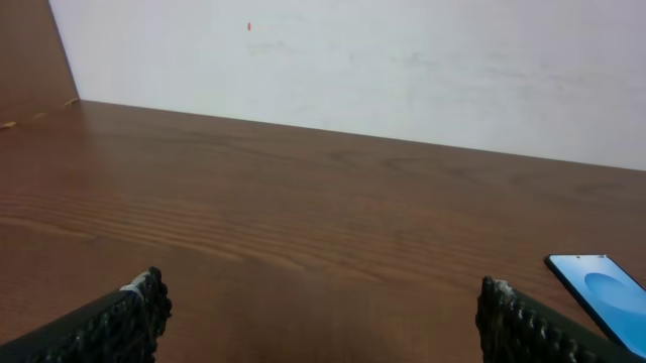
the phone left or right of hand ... right
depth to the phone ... 31.9 cm
